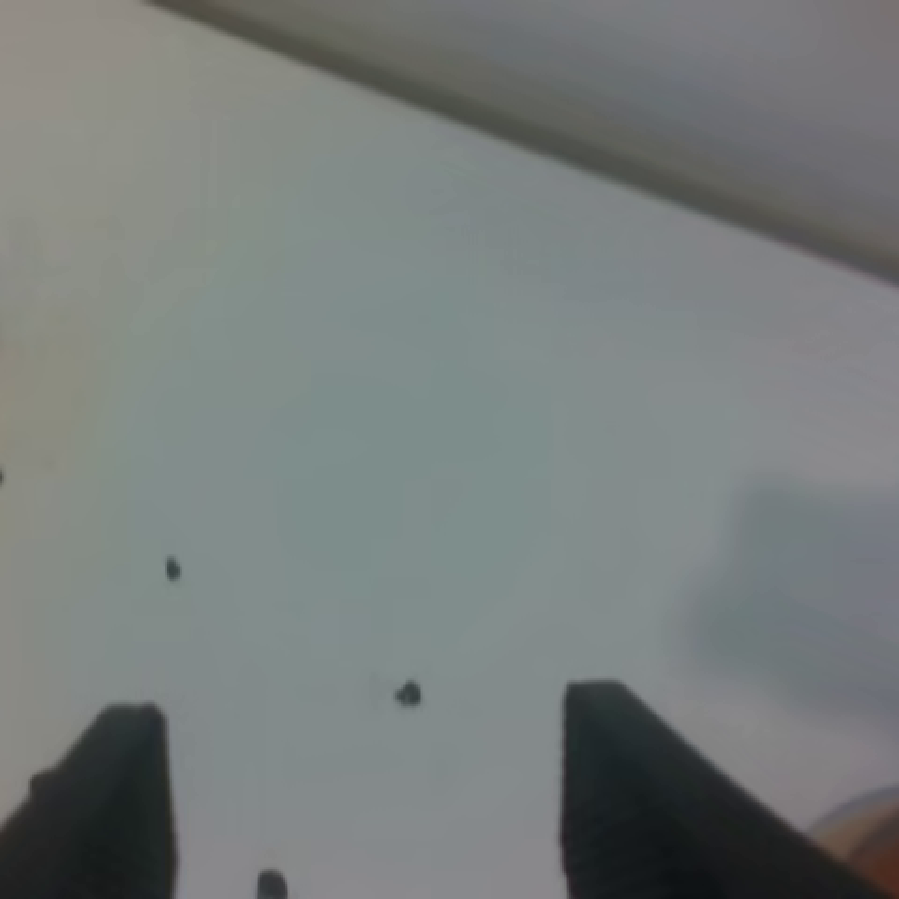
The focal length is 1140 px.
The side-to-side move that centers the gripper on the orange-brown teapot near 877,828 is 162 mm to the right.
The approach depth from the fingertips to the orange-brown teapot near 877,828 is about 157 mm.
